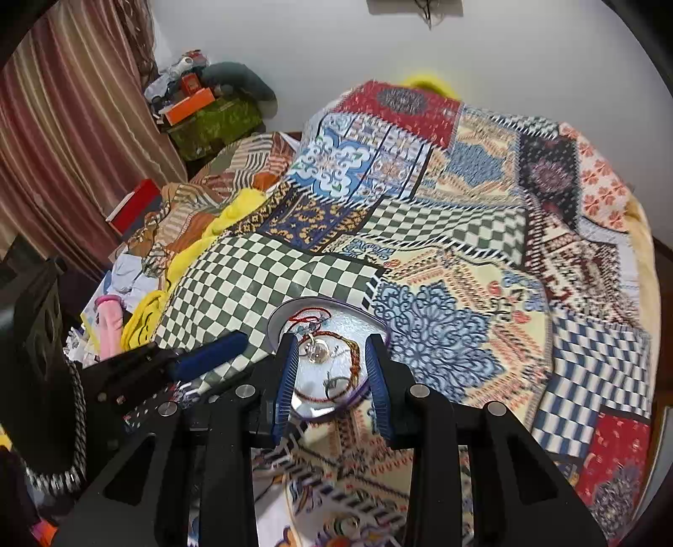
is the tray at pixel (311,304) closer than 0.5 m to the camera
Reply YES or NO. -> YES
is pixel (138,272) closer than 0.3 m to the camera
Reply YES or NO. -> NO
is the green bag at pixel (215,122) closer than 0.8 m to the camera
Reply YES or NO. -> NO
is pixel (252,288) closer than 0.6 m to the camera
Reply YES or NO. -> YES
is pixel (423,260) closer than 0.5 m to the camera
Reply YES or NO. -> YES
